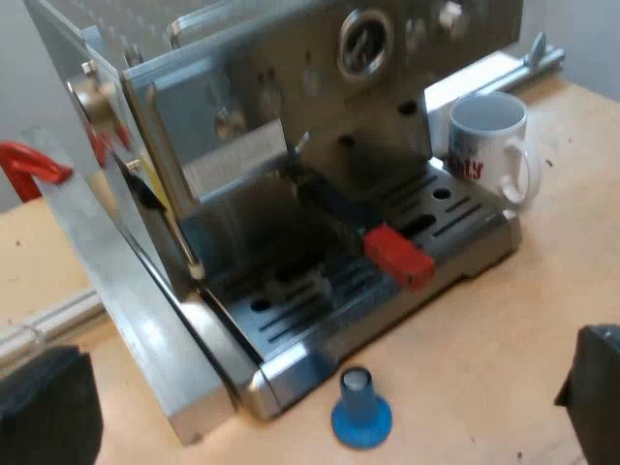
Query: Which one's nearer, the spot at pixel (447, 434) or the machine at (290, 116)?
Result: The machine at (290, 116), it seems.
